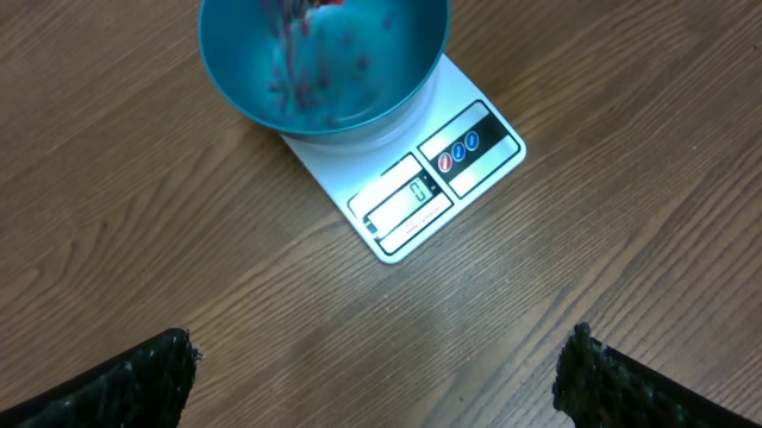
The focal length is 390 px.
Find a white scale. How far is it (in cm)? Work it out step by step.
Position in the image: (403, 177)
Opposite edges: (335, 203), (478, 89)
Apparent size = sqrt((478 - 335)^2 + (203 - 89)^2) = 183 px
Physical size: about 15.0 cm
Depth = focal length * physical size / apparent size = 390 * 15.0 / 183 = 32.0 cm
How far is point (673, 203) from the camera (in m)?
0.314
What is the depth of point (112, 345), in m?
0.316
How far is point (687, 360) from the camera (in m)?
0.290
